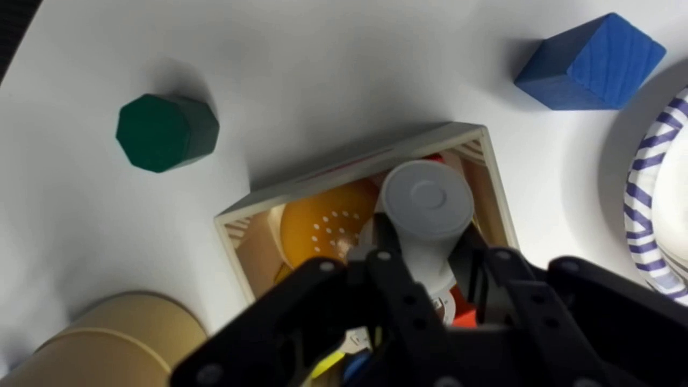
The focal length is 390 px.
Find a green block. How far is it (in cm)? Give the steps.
Position in the image: (167, 134)
Edge pixels: (115, 132), (218, 134)
Apparent span = sqrt((218 - 115)^2 + (134 - 132)^2) = 103 px
Physical span ≈ 5.3 cm
Depth = focal length * physical span / apparent span = 390 * 5.3 / 103 = 20.1 cm
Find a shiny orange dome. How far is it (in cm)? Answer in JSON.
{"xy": [325, 223], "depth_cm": 21.9}
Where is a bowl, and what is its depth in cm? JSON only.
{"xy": [638, 201], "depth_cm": 22.1}
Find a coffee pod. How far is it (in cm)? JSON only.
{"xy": [428, 196], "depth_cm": 15.4}
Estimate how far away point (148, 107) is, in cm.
18.7
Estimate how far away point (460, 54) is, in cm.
22.2
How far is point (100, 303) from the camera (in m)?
0.261
